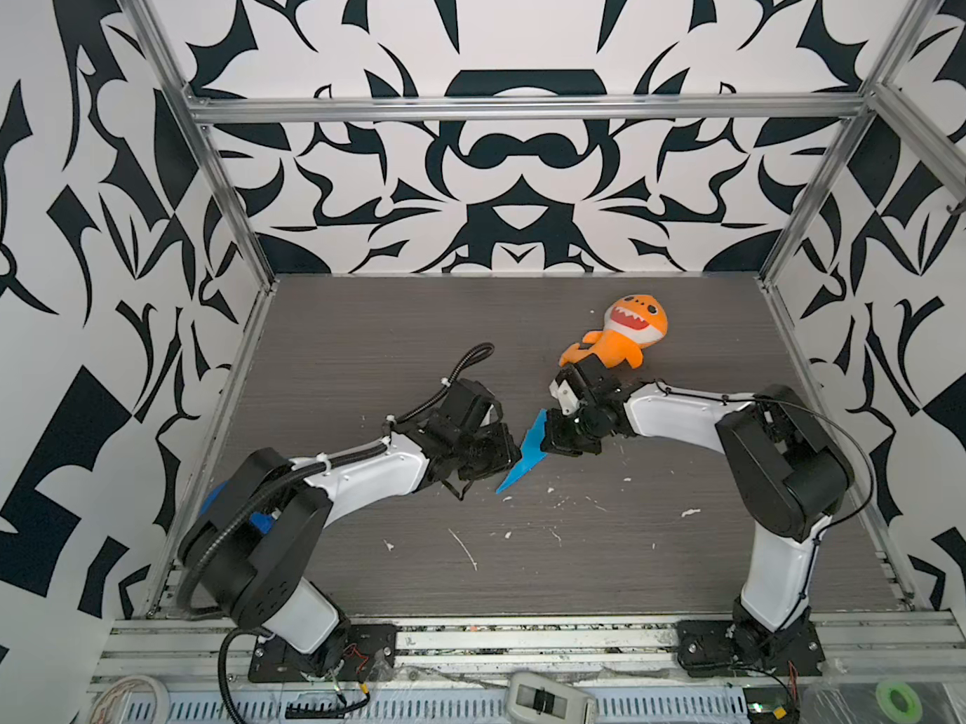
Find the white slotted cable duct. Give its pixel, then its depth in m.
(231, 710), 0.690 m
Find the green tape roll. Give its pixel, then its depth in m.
(884, 687), 0.727 m
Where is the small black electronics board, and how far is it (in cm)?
(774, 715), 71.4 cm
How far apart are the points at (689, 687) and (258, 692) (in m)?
0.590
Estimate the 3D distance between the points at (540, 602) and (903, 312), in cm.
75.4
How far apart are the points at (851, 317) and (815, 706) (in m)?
0.656
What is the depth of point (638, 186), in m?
1.114
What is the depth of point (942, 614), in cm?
80.6
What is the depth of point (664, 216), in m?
1.179
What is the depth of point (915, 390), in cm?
85.9
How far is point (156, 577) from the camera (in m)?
0.865
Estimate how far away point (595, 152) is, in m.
1.058
